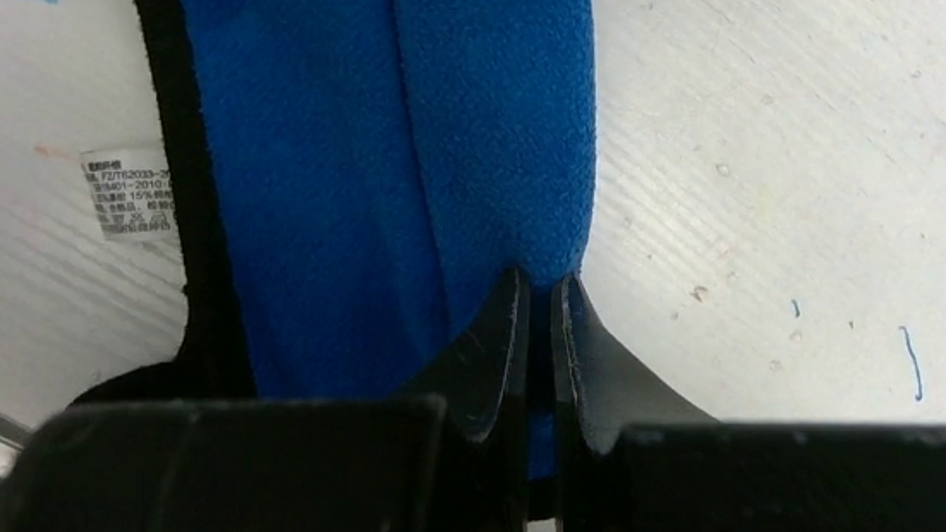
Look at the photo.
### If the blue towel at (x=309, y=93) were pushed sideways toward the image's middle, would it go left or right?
right

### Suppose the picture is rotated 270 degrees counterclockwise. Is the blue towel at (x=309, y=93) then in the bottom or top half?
top

